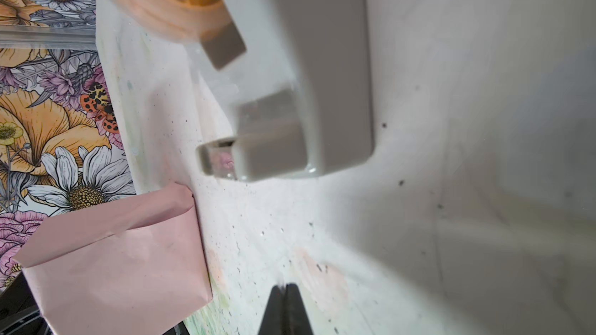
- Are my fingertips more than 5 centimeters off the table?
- no
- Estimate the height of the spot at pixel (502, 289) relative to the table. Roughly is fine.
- Its height is 0 centimeters.
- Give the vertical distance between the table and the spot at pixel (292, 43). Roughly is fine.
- It's 3 centimeters up.
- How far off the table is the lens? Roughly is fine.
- It's 7 centimeters up.
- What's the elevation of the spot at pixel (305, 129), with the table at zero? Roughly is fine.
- It's 3 centimeters up.
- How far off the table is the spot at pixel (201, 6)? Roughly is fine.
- It's 4 centimeters up.
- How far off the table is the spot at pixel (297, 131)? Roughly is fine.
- It's 3 centimeters up.
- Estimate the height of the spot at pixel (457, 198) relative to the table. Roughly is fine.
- It's 0 centimeters up.
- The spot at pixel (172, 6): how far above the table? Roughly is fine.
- It's 5 centimeters up.
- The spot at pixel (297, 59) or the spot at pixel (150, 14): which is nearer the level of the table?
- The spot at pixel (297, 59) is lower.
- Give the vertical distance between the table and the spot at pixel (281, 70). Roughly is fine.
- Its height is 3 centimeters.
